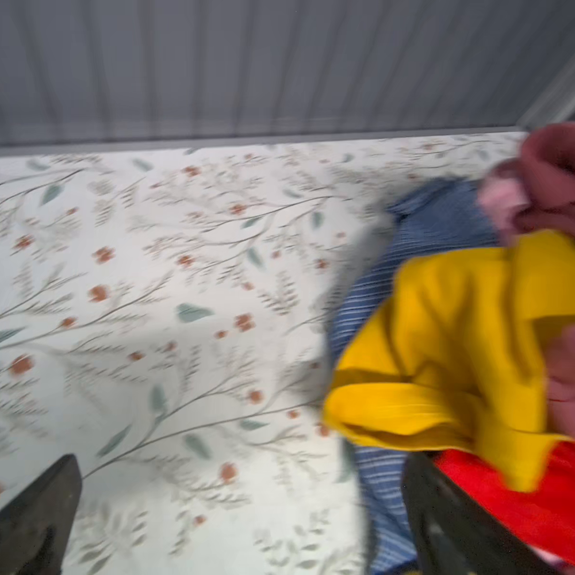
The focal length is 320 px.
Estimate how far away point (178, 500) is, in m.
0.20
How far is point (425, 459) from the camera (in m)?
0.09
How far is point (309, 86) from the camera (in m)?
0.44
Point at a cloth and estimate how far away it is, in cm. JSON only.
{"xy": [439, 382], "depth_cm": 22.1}
